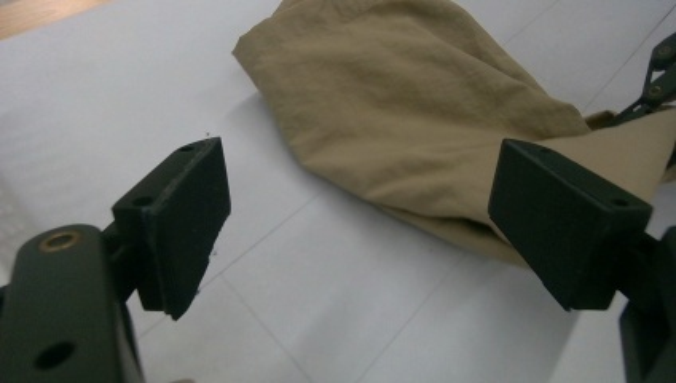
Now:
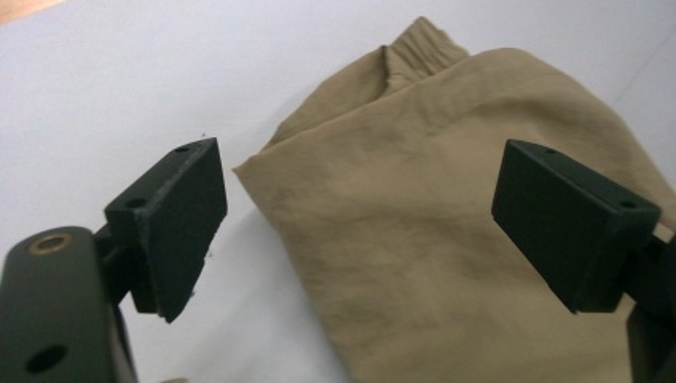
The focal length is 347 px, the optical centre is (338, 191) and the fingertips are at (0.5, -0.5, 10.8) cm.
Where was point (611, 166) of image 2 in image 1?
[465, 41]
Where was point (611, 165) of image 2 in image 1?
[465, 40]
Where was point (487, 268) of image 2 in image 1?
[385, 100]
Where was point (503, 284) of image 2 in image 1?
[399, 113]
